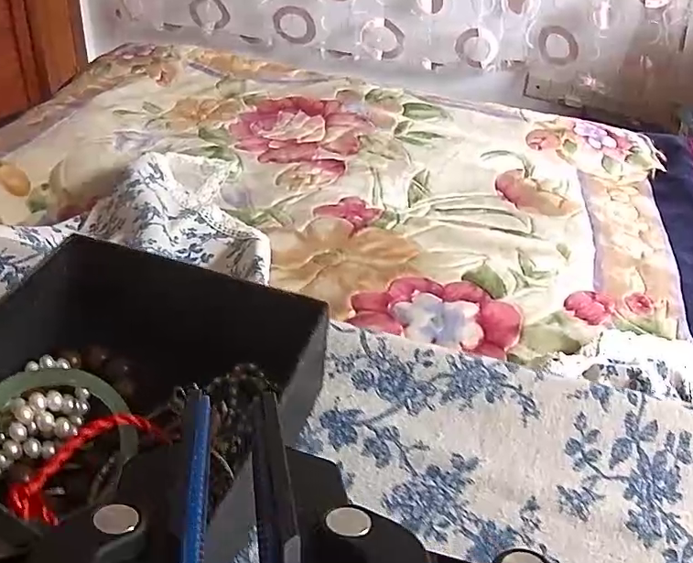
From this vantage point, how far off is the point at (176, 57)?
1.244 m.
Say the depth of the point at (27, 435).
0.187 m.
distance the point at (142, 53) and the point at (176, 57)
0.090 m.
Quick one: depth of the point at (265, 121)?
1.103 m.
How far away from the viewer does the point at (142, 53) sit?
1.240 m.
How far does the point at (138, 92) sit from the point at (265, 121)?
0.296 m.
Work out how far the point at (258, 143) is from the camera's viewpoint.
1.030 m.
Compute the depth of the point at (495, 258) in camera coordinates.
0.804 m.
